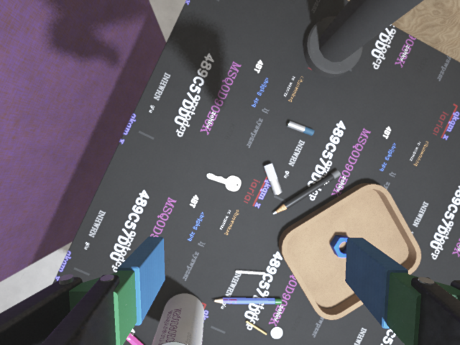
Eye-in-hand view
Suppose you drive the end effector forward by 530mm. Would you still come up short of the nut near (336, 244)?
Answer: no
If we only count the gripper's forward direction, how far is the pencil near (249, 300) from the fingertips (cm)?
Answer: 26.5
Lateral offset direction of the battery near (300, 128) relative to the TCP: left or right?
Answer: right
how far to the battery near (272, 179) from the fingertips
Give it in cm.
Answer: 27.8
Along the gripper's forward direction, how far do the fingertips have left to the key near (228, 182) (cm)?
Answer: 27.9
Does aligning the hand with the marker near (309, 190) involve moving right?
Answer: yes
